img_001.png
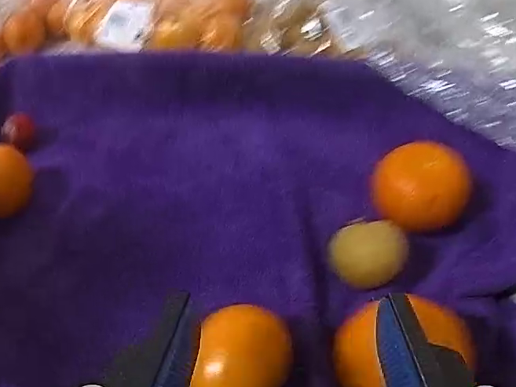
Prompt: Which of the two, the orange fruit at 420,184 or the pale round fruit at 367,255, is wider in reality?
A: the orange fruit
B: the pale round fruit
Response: A

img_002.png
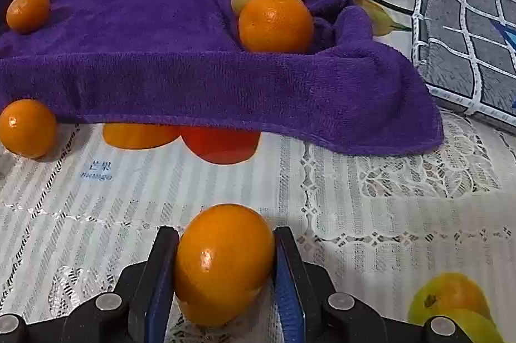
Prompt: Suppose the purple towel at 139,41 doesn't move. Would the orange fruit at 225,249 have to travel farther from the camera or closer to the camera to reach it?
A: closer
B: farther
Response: B

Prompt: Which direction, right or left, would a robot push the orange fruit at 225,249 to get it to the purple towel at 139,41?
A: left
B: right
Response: A

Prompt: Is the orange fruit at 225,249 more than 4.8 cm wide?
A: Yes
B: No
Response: B

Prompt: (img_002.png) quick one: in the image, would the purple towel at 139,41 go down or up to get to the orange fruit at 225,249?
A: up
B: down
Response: B

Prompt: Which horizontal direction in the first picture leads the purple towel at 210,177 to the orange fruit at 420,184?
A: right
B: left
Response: A

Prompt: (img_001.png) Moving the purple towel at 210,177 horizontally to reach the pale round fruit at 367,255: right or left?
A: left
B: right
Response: B

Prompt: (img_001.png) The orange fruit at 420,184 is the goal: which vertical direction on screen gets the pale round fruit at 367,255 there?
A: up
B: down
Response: A

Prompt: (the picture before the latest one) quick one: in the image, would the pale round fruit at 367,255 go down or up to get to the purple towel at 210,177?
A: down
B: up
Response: B

